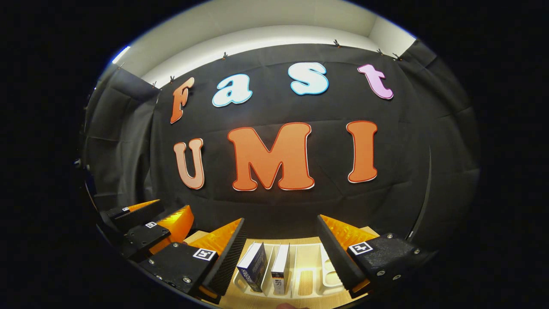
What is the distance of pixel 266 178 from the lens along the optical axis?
22.32 inches

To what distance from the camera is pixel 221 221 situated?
0.653m

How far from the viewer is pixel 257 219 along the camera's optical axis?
626 mm

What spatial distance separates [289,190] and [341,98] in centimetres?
50.6

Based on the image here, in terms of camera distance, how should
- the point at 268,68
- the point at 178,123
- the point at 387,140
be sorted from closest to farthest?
the point at 387,140
the point at 268,68
the point at 178,123

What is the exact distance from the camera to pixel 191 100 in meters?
0.617

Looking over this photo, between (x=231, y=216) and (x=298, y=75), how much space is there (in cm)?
86.7

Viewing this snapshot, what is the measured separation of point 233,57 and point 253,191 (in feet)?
2.867

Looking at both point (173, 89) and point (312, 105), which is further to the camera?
point (173, 89)

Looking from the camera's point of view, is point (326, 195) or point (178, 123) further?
point (178, 123)

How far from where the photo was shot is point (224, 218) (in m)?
0.647

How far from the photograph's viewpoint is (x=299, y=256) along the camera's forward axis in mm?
360

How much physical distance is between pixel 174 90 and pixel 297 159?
95.9 cm

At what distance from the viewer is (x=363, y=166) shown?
0.503 metres

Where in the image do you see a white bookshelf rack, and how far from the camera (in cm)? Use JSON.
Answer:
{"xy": [319, 251], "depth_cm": 34.3}

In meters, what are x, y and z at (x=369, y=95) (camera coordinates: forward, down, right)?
(0.470, -0.331, 0.443)

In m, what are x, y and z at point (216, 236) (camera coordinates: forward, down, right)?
(0.097, 0.081, -0.054)

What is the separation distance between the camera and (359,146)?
1.623ft
